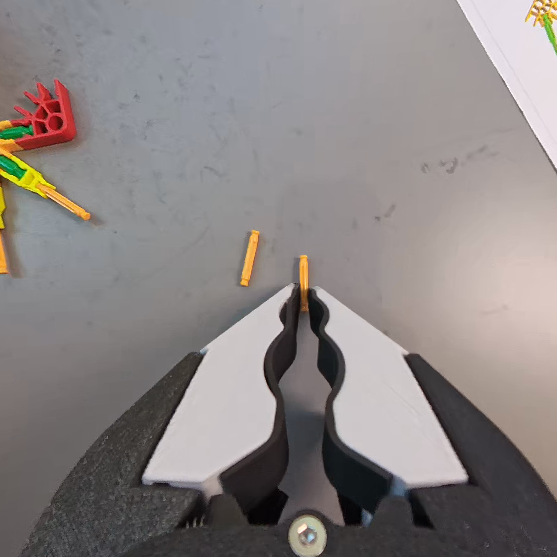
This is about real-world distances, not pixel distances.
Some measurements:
what is distance between the spot at (26, 379) and the spot at (547, 385) 244 mm.
How far does the camera sit from the spot at (79, 385)? 156 mm.
I'm trying to figure out if the spot at (551, 369) or the spot at (489, 554) is closer to the camera. Which? The spot at (489, 554).
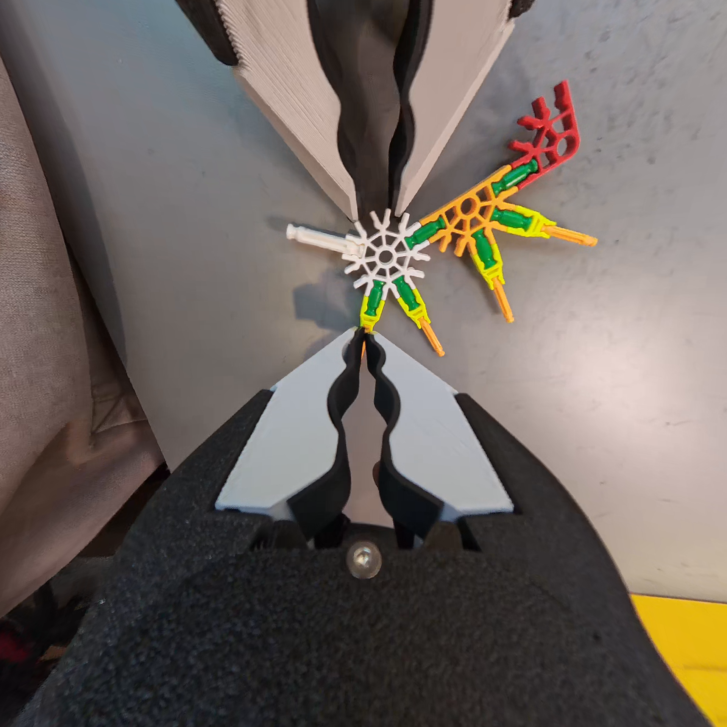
what is distance between the spot at (355, 223) and the spot at (21, 139) 118 mm.
How far does the camera sit from the spot at (514, 653)? 42 mm.
I'm trying to figure out if the spot at (665, 354) or the spot at (604, 9) is closer to the camera. Which? The spot at (604, 9).
